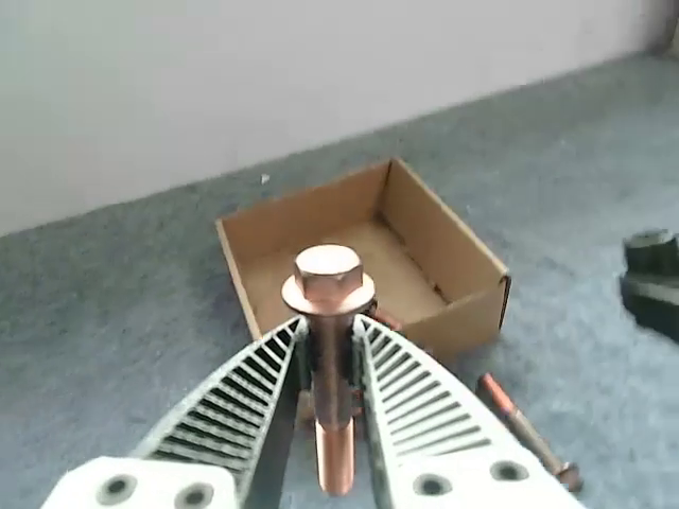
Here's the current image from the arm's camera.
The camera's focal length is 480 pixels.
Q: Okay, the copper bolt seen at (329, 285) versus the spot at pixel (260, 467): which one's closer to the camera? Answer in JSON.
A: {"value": "spot at pixel (260, 467)"}
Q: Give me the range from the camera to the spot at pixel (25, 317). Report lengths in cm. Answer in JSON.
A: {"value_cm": 38.2}
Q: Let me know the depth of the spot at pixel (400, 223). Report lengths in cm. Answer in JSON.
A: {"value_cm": 38.6}
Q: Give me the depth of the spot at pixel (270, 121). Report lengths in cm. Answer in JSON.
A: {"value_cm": 47.9}
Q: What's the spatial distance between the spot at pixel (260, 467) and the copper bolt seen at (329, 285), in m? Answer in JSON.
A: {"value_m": 0.040}
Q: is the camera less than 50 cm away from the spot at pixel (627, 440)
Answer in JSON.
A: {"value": true}
